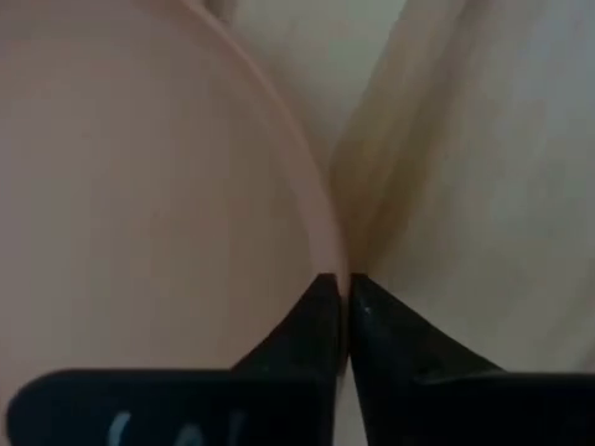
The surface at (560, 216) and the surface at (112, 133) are 12.7 cm apart.
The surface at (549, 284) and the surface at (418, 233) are 3.8 cm apart.
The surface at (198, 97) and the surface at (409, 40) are 5.8 cm apart.
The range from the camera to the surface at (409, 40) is 10.0 cm.
